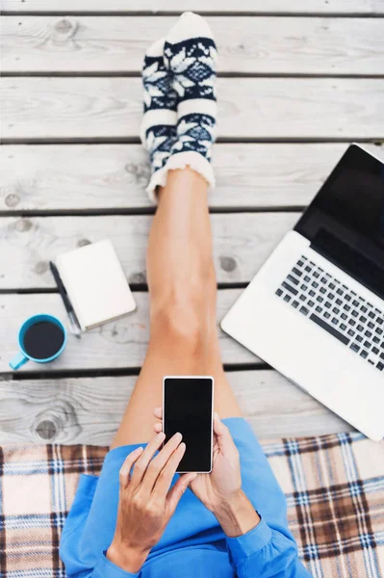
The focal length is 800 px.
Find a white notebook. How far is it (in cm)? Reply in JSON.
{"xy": [95, 283], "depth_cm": 145.1}
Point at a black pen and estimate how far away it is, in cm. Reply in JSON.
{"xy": [65, 301], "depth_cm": 144.4}
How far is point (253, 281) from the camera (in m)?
1.470
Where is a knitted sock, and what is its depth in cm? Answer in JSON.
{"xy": [187, 101], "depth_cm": 155.0}
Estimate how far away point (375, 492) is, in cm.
141.4
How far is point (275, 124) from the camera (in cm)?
158.3
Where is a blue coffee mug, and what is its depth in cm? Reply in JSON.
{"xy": [21, 334], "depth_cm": 138.3}
